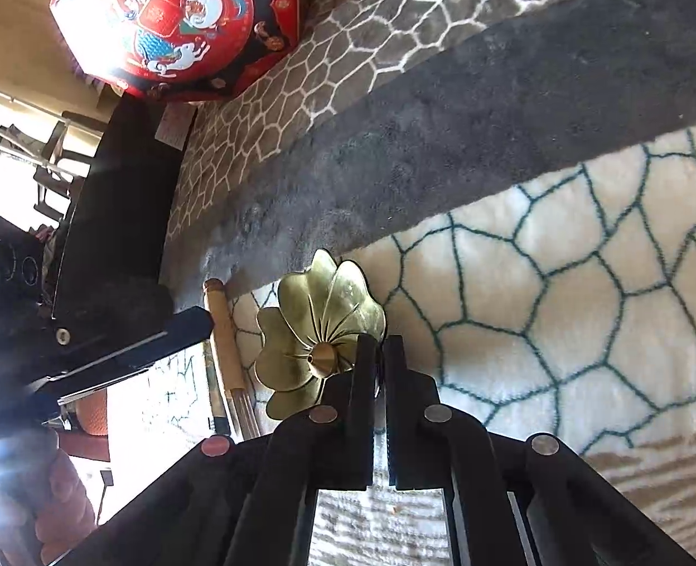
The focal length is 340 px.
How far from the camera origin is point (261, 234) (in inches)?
8.20

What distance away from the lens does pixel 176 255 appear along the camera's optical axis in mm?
315

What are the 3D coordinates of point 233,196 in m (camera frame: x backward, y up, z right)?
(-0.252, 0.065, -0.090)

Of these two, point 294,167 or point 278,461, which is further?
point 294,167

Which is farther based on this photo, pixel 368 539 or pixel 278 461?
pixel 368 539

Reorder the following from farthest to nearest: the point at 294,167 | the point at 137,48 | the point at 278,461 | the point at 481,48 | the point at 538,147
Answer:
the point at 137,48
the point at 294,167
the point at 481,48
the point at 538,147
the point at 278,461

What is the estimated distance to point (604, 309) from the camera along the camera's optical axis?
0.080m

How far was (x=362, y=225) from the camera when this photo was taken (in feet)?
0.499

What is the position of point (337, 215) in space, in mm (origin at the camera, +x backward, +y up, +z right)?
(-164, 32, -5)

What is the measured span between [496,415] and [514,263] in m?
0.050

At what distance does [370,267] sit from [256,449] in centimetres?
9.1

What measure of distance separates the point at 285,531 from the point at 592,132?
0.141 meters

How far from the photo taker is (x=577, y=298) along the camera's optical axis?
8.7 centimetres

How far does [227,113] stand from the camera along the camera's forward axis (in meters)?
0.320

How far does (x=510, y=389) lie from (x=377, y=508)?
7.2 cm

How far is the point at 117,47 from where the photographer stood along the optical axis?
219 mm

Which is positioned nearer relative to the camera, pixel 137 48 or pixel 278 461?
pixel 278 461

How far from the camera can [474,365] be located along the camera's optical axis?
105 mm

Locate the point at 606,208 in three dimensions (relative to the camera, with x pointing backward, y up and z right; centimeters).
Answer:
(-8.4, 2.2, 8.0)

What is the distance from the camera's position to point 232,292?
21.8 centimetres

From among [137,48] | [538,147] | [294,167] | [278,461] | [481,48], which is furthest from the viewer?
[137,48]

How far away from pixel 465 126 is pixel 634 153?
70 millimetres

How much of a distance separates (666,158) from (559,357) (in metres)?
0.075
